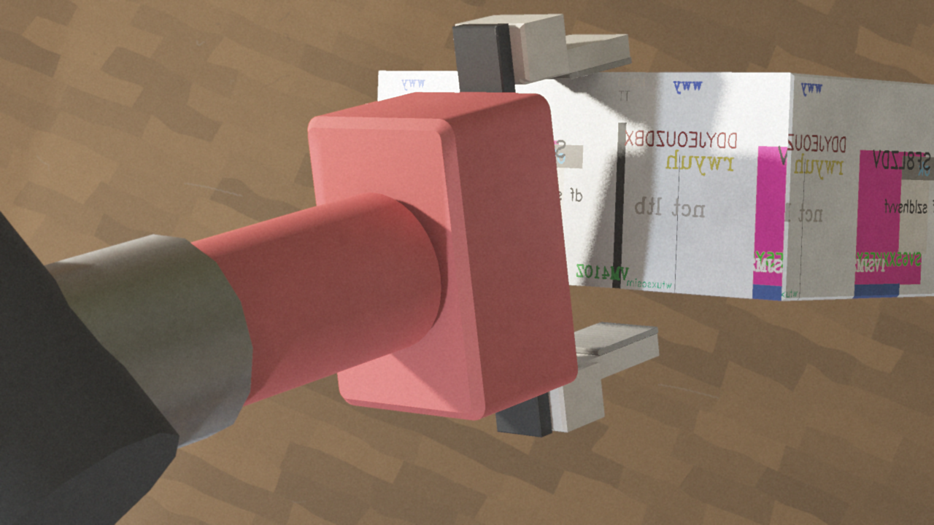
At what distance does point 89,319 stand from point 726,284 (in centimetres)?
20.7

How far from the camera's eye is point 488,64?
0.751 m

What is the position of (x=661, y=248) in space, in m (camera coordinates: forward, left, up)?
(0.762, -0.057, 0.004)

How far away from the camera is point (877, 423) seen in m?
1.729

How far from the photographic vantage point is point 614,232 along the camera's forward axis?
2.539 ft

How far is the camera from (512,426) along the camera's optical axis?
0.776 metres

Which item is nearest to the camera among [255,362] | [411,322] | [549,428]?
[255,362]

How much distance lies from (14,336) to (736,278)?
0.234 m

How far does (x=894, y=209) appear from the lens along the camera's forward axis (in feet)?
2.535

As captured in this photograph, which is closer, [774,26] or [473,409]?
[473,409]

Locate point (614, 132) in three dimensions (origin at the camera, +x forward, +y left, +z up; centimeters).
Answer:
(77.4, -4.4, 3.9)

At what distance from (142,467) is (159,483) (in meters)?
1.111

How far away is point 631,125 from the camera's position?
2.523 ft

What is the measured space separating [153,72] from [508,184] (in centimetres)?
110.2

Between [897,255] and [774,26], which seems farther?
[774,26]

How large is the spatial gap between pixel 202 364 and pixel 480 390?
0.104 meters

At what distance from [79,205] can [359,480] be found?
0.892 feet

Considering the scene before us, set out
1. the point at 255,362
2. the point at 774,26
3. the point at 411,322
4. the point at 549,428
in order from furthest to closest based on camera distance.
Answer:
the point at 774,26 > the point at 549,428 > the point at 411,322 > the point at 255,362

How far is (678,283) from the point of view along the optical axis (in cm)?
75.8

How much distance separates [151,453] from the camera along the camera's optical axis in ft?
2.019

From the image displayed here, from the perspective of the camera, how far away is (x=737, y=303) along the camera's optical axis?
1.750m

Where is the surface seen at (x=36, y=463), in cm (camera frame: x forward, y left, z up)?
(58.4, 9.7, -4.5)

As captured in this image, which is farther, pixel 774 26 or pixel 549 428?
pixel 774 26
